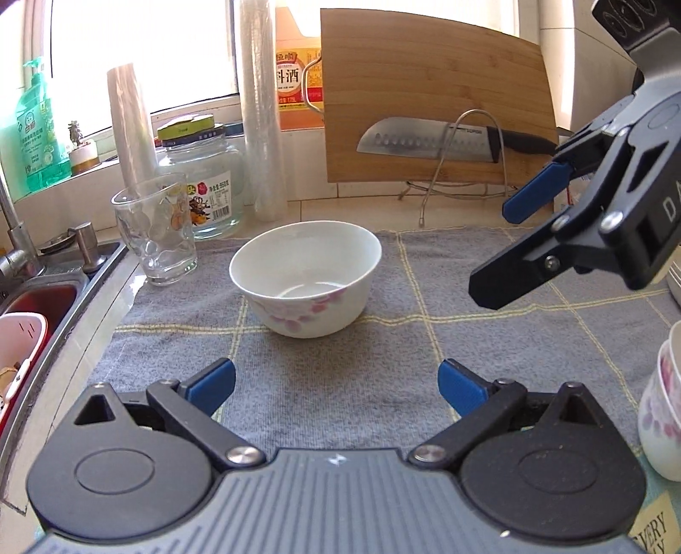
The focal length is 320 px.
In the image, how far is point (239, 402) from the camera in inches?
7.00

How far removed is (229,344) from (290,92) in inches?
13.33

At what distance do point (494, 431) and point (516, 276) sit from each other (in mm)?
58

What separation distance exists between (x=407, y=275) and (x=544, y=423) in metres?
0.230

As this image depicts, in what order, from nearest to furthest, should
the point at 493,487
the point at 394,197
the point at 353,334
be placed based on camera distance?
the point at 493,487 < the point at 353,334 < the point at 394,197

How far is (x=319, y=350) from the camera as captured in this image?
213 mm

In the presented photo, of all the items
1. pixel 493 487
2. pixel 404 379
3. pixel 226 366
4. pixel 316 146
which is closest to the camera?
pixel 493 487

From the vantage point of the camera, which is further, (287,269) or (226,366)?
(287,269)

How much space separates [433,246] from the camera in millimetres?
326

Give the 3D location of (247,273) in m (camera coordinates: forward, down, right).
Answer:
(0.227, -0.008, -0.068)

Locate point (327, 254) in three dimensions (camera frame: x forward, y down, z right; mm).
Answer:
(266, -26, -11)

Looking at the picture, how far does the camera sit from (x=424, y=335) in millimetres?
223

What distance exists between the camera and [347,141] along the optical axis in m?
0.343

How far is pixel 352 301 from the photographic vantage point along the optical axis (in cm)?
20.1

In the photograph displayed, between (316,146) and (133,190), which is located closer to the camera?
(133,190)

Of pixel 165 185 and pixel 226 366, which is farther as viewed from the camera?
pixel 165 185

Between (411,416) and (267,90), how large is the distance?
35.7cm

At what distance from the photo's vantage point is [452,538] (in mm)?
35

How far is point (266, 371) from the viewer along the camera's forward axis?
0.199 m

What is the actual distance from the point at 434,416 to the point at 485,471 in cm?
13.1

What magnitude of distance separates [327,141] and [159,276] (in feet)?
0.771

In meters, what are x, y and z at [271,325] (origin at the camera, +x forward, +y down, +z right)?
(0.210, 0.027, -0.046)

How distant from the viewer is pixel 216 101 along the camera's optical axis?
457 mm
